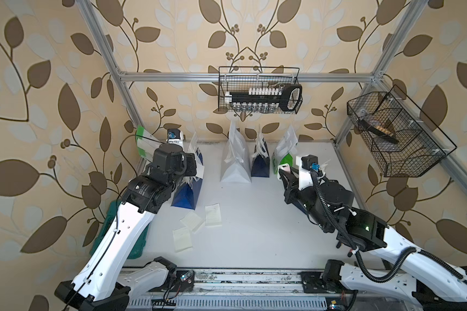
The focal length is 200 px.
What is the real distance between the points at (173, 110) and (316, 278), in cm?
102.0
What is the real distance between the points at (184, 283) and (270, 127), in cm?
89.1
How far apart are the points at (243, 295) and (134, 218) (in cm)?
54.5
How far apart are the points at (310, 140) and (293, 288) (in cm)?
84.1
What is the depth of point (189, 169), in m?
0.598
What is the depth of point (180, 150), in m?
0.477
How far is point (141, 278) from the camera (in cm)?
53.6
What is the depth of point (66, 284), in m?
0.374
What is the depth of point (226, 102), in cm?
85.9
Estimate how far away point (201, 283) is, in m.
0.763
